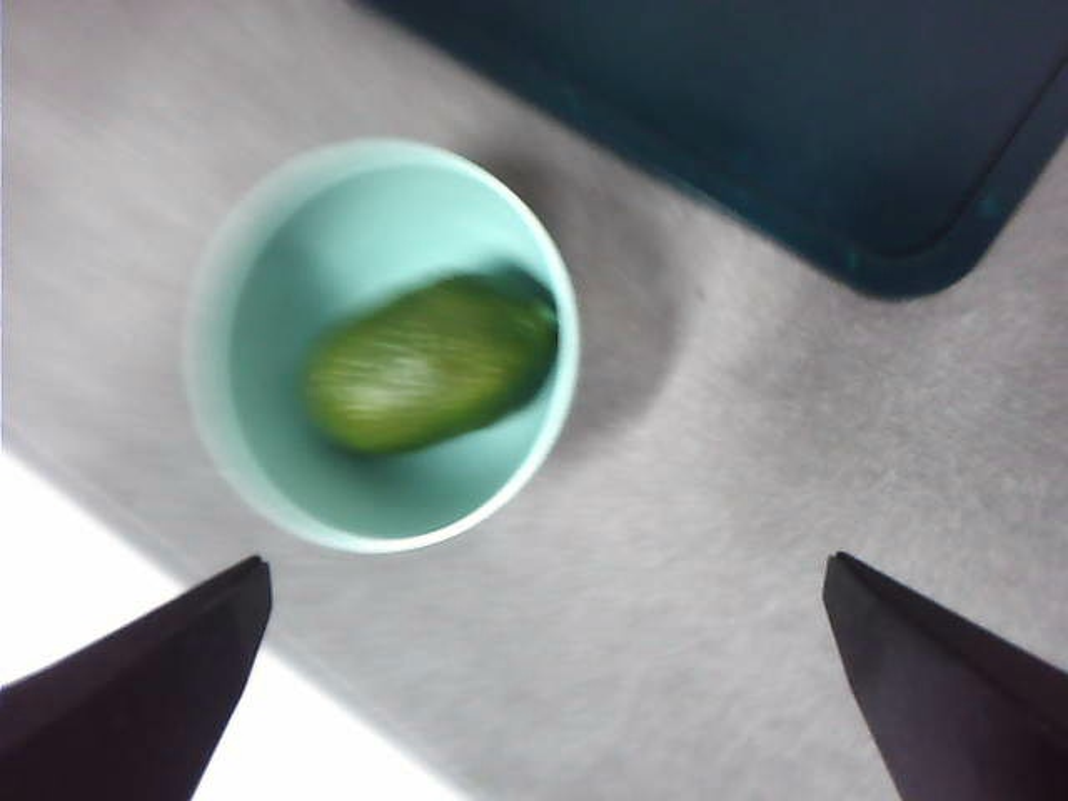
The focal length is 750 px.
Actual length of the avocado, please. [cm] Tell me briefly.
The longest visible dimension of the avocado is 8.3 centimeters.
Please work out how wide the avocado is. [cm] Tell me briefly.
The real-world width of the avocado is close to 4.7 centimeters.
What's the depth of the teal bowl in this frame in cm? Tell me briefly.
The teal bowl appears at a camera distance of 25.8 centimeters.
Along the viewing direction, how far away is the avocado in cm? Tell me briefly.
The camera is separated from the avocado by 22.9 centimeters.
